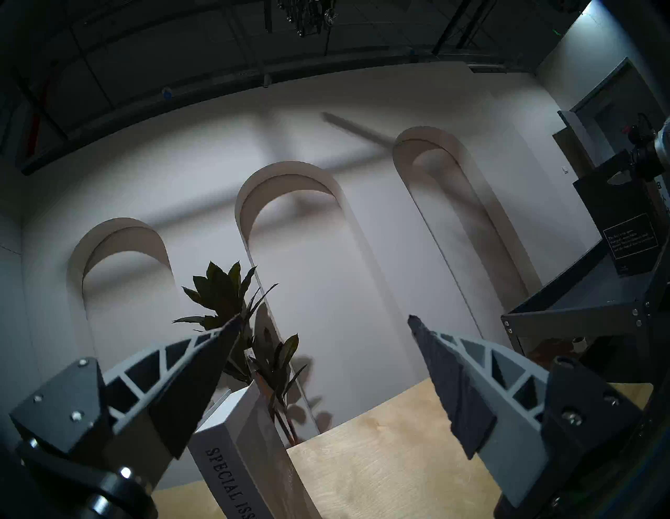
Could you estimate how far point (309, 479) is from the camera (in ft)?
1.55

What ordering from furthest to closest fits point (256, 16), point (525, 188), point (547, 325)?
point (256, 16)
point (525, 188)
point (547, 325)

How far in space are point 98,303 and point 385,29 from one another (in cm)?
529.2

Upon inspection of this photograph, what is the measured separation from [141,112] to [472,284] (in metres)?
3.08

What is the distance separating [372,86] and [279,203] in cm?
141.1

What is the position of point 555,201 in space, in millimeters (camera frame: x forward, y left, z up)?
(2150, -2227, 546)

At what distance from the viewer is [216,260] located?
5.284 ft

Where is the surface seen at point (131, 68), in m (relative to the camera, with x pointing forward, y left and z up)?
(2.644, 2.585, 2.483)

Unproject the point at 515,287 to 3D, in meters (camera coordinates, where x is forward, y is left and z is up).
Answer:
(2.068, -1.648, -0.259)

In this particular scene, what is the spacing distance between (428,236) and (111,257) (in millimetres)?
2366

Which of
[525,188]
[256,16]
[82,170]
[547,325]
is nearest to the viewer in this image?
[547,325]

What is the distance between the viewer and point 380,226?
72.11 inches

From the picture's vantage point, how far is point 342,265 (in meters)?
1.92

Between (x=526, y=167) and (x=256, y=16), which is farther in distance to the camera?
(x=256, y=16)

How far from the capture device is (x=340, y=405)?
1.66 m

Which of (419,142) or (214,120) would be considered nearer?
(214,120)

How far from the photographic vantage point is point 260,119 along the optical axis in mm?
1942

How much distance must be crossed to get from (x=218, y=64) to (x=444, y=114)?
3.21 m

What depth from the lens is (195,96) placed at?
1.94m

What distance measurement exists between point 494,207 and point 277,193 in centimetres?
187.5

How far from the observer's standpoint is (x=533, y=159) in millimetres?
2262

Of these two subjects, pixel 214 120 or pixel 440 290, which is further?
pixel 214 120

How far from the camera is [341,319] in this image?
5.947 ft
